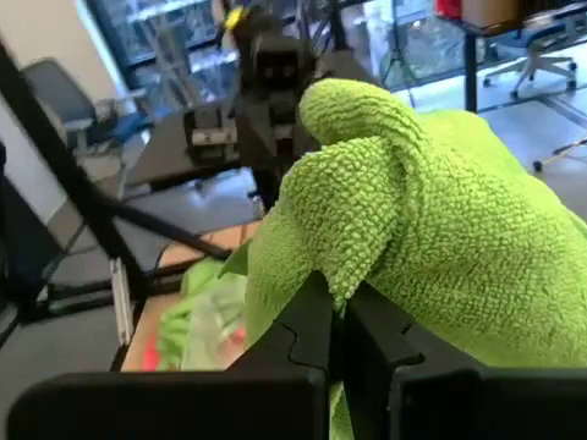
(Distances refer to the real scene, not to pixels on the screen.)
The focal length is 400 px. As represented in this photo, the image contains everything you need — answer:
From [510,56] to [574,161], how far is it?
144.1 centimetres

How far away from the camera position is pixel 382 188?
0.099 metres

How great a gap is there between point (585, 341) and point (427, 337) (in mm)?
79

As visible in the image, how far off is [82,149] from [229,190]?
3.882 feet

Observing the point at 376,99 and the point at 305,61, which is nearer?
the point at 376,99

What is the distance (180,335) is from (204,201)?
2.314 meters

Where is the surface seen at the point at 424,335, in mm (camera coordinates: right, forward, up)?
(23, 69, -20)

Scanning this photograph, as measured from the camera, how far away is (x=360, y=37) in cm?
327.2

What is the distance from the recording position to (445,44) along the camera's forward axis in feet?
10.860

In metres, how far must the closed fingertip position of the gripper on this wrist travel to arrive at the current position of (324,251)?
0.016

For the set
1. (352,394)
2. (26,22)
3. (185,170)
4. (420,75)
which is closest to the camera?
(352,394)

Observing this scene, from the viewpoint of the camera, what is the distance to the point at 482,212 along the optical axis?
0.103 metres

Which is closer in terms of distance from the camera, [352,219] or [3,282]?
[352,219]

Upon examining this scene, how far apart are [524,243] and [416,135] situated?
4.2cm

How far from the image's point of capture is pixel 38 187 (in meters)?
3.092

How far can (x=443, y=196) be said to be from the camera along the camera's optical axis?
10.1 centimetres

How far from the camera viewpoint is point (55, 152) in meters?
0.621

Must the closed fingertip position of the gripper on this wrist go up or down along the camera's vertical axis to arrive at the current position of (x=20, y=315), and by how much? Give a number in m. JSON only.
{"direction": "down", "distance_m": 0.180}

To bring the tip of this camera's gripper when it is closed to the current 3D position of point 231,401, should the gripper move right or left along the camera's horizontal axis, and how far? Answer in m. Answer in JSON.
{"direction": "left", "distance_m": 0.018}

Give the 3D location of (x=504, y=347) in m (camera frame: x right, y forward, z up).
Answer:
(0.060, 0.111, -0.036)

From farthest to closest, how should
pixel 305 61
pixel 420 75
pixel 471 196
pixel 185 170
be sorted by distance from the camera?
pixel 420 75 > pixel 185 170 > pixel 305 61 > pixel 471 196

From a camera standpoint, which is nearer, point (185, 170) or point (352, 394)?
point (352, 394)

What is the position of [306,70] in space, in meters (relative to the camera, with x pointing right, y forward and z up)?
(0.013, 0.387, 0.146)

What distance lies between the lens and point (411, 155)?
100 mm

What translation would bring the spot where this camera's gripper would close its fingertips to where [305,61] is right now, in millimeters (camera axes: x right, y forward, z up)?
(-1, 272, 171)

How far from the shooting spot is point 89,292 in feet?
2.782

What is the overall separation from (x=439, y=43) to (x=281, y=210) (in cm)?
373.2
